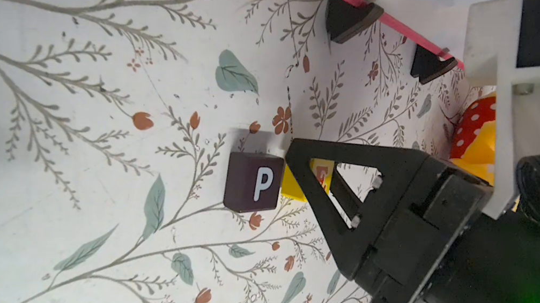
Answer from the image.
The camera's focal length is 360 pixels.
How wide is the block at (x=254, y=173), for grasping purposes? 31 millimeters.
At what distance from the camera does the block at (x=254, y=173) appear? 191 millimeters.
